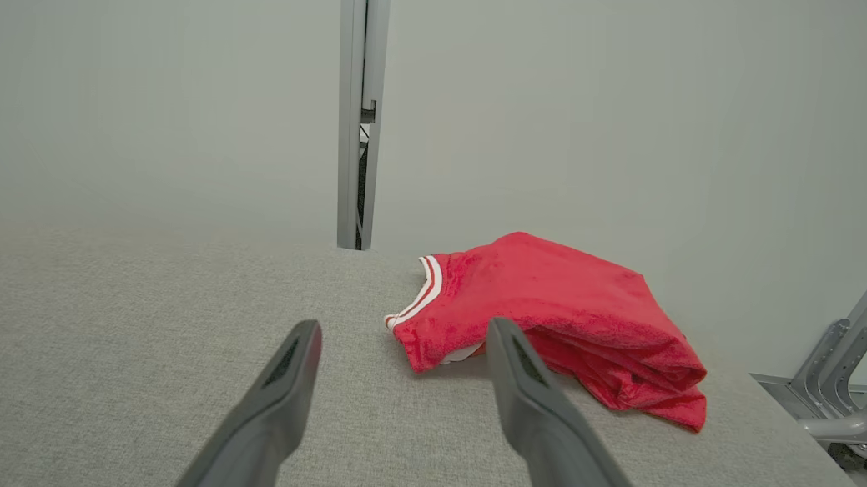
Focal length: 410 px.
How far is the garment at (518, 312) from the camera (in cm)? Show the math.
Actual span ≈ 19.4 cm
Edge pixels: (420, 291), (695, 351)
Span in pixels = √((695 − 420)² + (351 − 291)²) = 281 px
Distance = focal length × actual span ÷ span in pixels = 410 × 19.4 ÷ 281 = 28.3 cm
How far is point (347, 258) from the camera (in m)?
0.45
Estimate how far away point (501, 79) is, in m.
0.65
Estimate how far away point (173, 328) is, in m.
0.30
